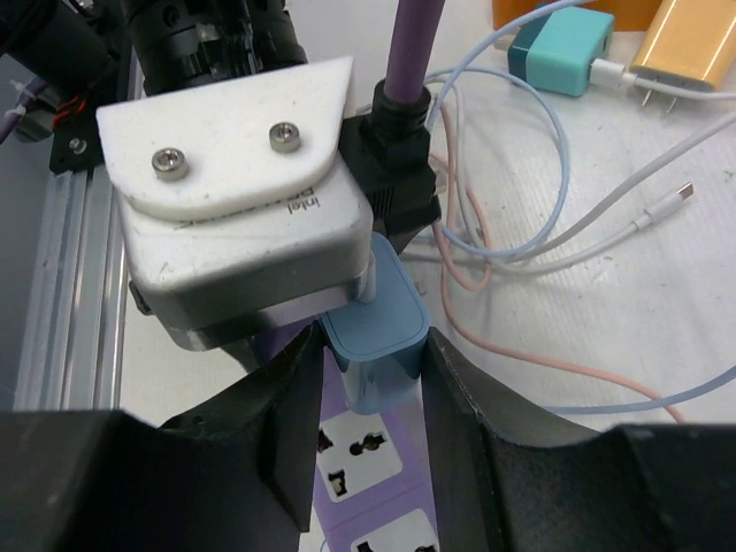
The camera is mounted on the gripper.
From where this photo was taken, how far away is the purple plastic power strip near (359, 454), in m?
The camera is 0.199 m from the purple plastic power strip near (359, 454).
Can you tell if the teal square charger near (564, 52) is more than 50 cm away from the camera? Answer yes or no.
No
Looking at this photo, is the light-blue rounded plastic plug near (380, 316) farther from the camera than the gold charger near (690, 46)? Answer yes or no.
No
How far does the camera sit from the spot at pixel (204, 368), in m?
Around 0.282 m.
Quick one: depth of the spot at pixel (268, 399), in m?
Maybe 0.086 m.
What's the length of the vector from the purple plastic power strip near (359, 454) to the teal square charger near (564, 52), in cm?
~23.2 cm
